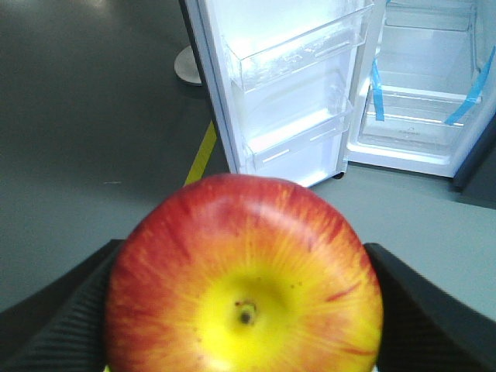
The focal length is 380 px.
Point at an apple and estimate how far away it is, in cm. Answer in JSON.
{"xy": [245, 275], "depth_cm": 9.1}
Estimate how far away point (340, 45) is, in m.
0.771
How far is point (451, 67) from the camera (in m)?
1.207
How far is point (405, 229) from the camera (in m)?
1.219
